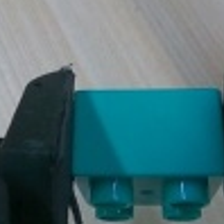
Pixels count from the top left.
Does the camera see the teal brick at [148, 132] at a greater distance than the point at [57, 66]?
nope
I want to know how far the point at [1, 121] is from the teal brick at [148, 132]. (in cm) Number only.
8.8
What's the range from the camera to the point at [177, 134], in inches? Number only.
3.8
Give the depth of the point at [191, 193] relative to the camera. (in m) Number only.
0.096
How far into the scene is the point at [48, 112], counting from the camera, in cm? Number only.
8.5
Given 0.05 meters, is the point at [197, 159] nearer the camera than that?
nope
